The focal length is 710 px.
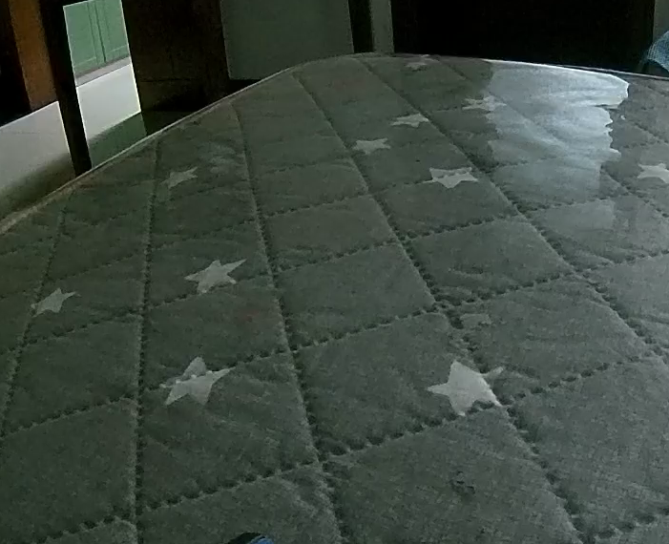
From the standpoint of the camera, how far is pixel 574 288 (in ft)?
0.844

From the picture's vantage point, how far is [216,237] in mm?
345

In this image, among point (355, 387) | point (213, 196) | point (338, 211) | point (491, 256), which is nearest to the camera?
point (355, 387)

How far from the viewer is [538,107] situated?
452 millimetres

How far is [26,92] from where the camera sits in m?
3.999

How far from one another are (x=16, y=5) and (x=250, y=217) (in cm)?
436.4

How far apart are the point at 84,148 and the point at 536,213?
260.4cm

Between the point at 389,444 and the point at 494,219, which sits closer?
the point at 389,444

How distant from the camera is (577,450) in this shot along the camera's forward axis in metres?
0.185

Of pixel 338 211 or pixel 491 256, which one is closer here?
pixel 491 256

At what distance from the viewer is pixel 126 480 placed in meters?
0.208

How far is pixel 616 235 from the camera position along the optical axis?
288mm

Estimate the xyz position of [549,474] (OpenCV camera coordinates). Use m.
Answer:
(0.057, 0.055, 0.180)

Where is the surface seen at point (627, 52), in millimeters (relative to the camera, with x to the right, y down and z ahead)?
(842, -688, 1943)

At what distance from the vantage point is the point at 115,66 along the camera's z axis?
13.043ft

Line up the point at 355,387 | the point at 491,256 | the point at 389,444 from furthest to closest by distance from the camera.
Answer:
the point at 491,256 > the point at 355,387 > the point at 389,444

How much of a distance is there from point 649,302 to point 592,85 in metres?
0.298

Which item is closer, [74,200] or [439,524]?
[439,524]

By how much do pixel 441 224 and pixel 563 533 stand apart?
0.178 meters

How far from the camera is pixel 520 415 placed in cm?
20.1

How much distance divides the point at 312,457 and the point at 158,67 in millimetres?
3179

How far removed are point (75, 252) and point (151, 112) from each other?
315.9 centimetres

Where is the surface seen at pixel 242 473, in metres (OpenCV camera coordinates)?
(-0.028, 0.058, 0.201)
